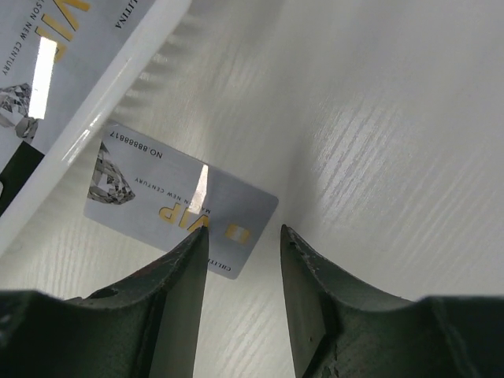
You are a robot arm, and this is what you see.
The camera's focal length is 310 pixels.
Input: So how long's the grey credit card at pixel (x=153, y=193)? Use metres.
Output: 0.084 m
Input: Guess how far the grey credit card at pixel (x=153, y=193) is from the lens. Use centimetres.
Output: 14.6 cm
